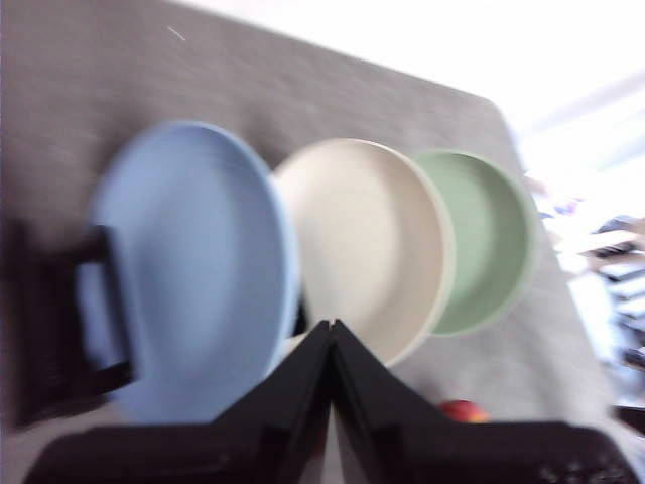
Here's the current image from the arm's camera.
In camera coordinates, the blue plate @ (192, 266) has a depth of 316 millimeters.
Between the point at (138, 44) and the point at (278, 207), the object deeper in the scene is the point at (138, 44).
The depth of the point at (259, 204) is 276 millimeters.
